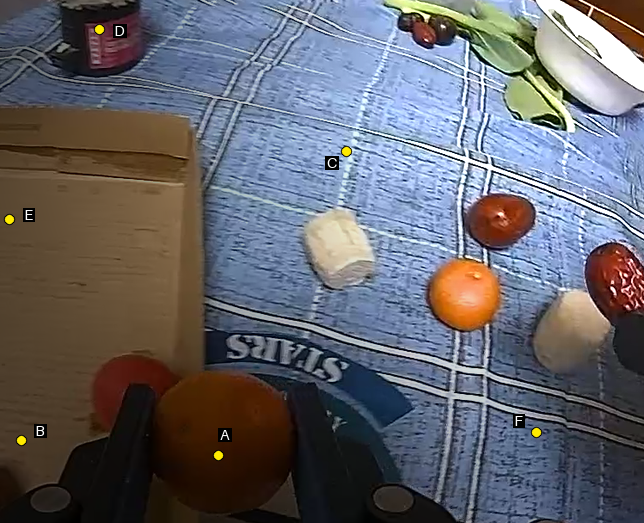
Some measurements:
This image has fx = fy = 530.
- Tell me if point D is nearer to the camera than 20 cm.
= Nope.
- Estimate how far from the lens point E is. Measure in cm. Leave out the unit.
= 21.8
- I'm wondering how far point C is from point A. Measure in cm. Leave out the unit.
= 23.3
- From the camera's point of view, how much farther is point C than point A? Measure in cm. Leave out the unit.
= 20.7
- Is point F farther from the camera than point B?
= Yep.
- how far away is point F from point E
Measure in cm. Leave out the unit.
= 26.4
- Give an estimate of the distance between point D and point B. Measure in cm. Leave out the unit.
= 25.7
